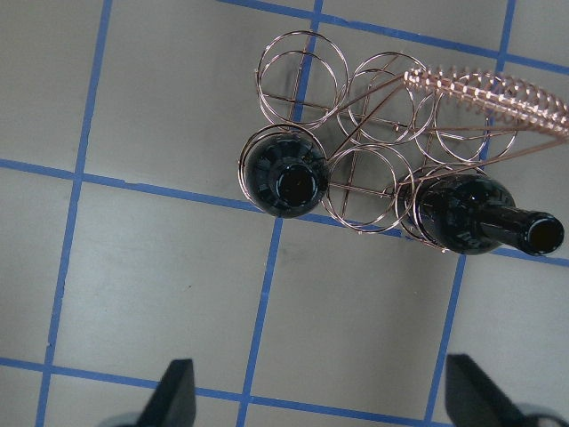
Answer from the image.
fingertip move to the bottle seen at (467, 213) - Right 13 cm, up 4 cm, forward 18 cm.
